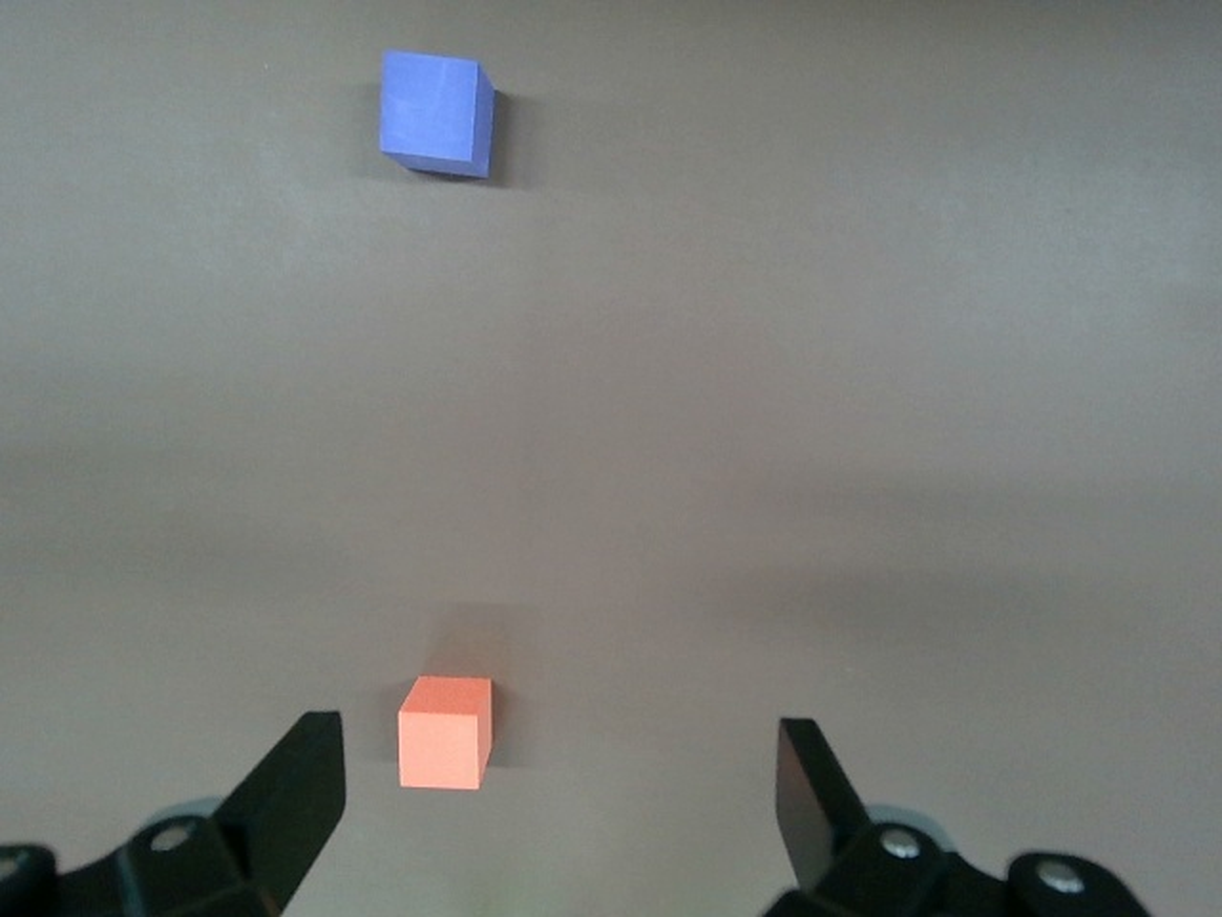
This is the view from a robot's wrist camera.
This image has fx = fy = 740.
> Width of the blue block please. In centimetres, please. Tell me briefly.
Something like 6.8 cm.
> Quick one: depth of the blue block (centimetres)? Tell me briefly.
Roughly 46.0 cm from the viewpoint.
